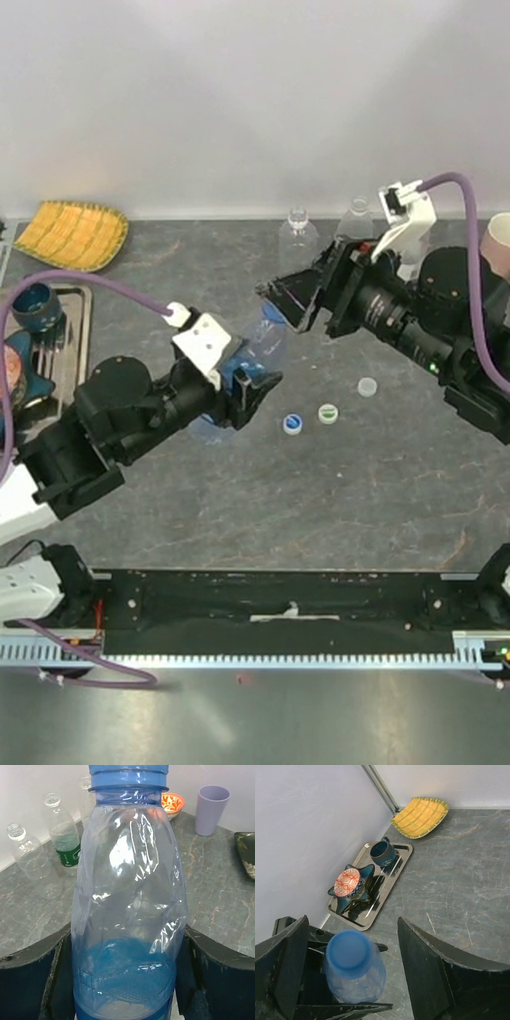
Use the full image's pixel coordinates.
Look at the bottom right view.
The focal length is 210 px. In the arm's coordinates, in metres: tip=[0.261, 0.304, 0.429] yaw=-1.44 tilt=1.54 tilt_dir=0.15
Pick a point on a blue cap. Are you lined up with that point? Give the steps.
Blue cap: pixel (348, 953)
Going straight down, the gripper lands at: (475, 1006)
Gap right in the picture ≈ -0.013 m
Gap up in the picture ≈ -0.016 m (as if seen from straight overhead; perspective puts the point's pixel above the landing spot)
Picture right, in the arm's axes = (cos(yaw), sin(yaw)) = (cos(-1.44), sin(-1.44)) = (0.130, -0.991)
Picture up, in the arm's axes = (-sin(yaw), cos(yaw)) = (0.991, 0.130)
Move = gap right × picture right + gap up × picture up = -0.013 × (0.130, -0.991) + (-0.016) × (0.991, 0.130) = (-0.018, 0.011) m
Target = tip + move = (0.261, 0.304) + (-0.018, 0.011) = (0.243, 0.315) m
Length of the move = √((-0.018)² + 0.011²) = 0.021 m
Lined up (within 0.02 m)? 0.021 ≥ 0.02, so no
